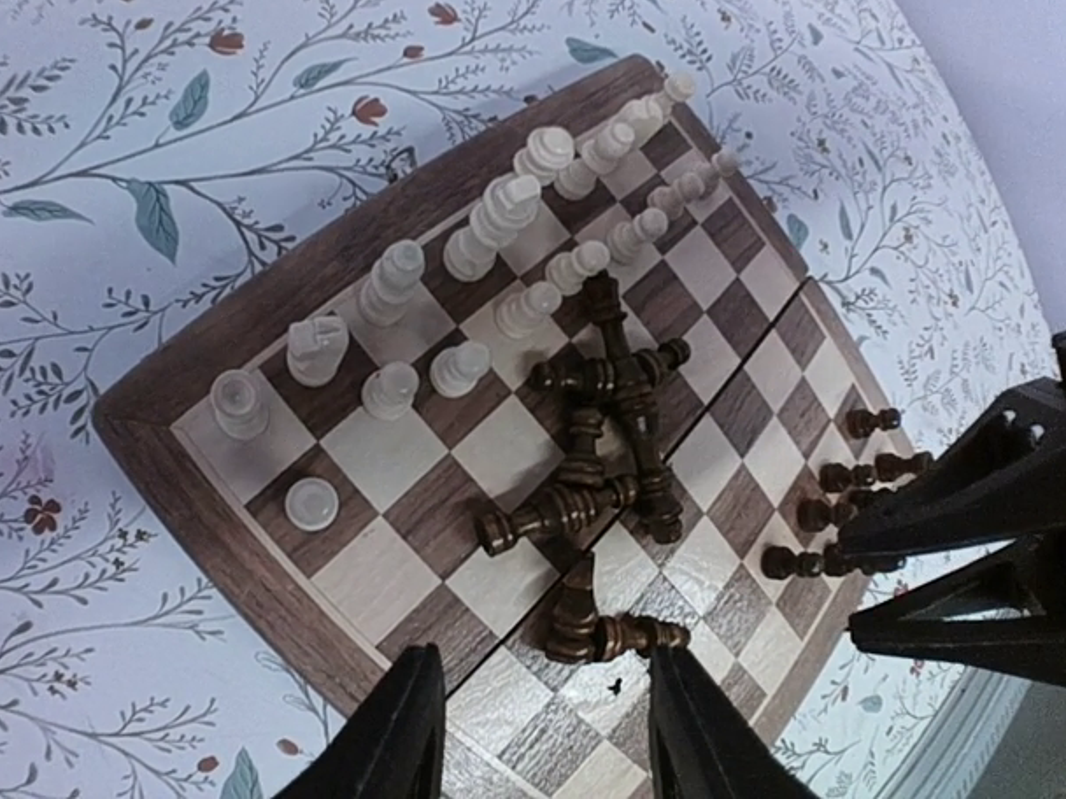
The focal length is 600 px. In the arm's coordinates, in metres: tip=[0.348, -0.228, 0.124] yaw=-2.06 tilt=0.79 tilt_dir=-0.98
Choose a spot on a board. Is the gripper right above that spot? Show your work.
Board: at (377, 584)
Where the gripper would land: (418, 597)
Error right in the picture ≈ -0.013 m
Error up in the picture ≈ 0.005 m
Picture right, in the arm's axes = (cos(yaw), sin(yaw)) = (cos(-2.06), sin(-2.06)) = (-0.470, -0.883)
Picture up, in the arm's axes = (-sin(yaw), cos(yaw)) = (0.883, -0.470)
Move = error right · picture right + error up · picture up = -0.013 · (-0.470, -0.883) + 0.005 · (0.883, -0.470) = (0.011, 0.009) m
Goal = tip + move = (0.348, -0.228) + (0.011, 0.009) = (0.359, -0.219) m
Length of the move = √(0.011² + 0.009²) = 0.014 m
Lined up (within 0.02 m)? 0.014 < 0.02, so yes
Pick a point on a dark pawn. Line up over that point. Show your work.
Dark pawn: at (863, 423)
Where the gripper would land: (418, 597)
Error right in the picture ≈ 0.218 m
Error up in the picture ≈ 0.067 m
Picture right, in the arm's axes = (cos(yaw), sin(yaw)) = (cos(-2.06), sin(-2.06)) = (-0.470, -0.883)
Picture up, in the arm's axes = (-sin(yaw), cos(yaw)) = (0.883, -0.470)
Move = error right · picture right + error up · picture up = 0.218 · (-0.470, -0.883) + 0.067 · (0.883, -0.470) = (-0.043, -0.224) m
Goal = tip + move = (0.348, -0.228) + (-0.043, -0.224) = (0.305, -0.452) m
Length of the move = √((-0.043)² + (-0.224)²) = 0.228 m
Already lined up (within 0.02 m)? 0.228 ≥ 0.02, so no
